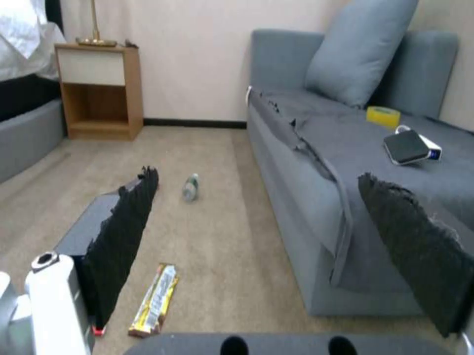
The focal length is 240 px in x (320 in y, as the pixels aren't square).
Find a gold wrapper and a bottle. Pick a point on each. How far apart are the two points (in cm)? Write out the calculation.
Gold wrapper: pixel (153, 299), depth ≈ 63.6 cm
Bottle: pixel (190, 187), depth ≈ 105.2 cm
Gap in the image plane ≈ 21.4 cm
Depth gap = 105.2 - 63.6 = 41.6 cm
Distance = sqrt(gap in the image plane^2 + depth gap^2) = sqrt(21.4^2 + 41.6^2) = 46.8 cm
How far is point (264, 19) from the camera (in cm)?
176.4
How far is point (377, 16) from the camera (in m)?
1.14
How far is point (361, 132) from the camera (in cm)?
82.1
